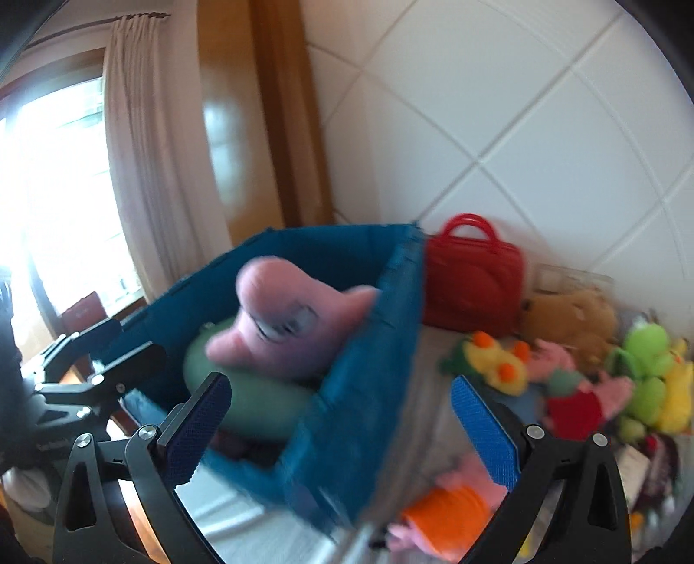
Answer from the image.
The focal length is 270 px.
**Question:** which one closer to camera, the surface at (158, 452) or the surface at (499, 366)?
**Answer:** surface at (158, 452)

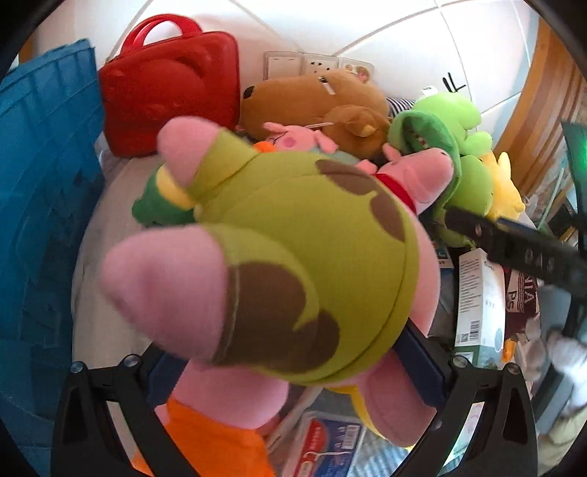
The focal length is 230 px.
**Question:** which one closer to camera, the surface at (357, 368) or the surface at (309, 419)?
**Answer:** surface at (357, 368)

